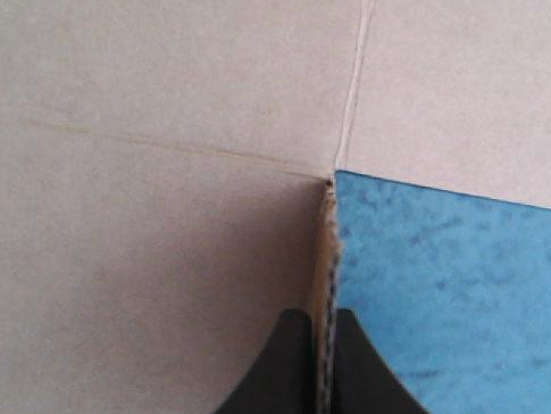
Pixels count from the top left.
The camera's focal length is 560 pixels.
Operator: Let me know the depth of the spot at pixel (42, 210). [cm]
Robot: roughly 16.0 centimetres
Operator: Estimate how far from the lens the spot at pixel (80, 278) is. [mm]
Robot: roughly 161 millimetres
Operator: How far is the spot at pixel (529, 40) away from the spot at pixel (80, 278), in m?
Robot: roughly 0.150 metres
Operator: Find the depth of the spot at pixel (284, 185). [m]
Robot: roughly 0.165 metres
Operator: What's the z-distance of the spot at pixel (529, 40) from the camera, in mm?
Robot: roughly 168 millimetres
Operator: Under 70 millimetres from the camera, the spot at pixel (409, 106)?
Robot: no
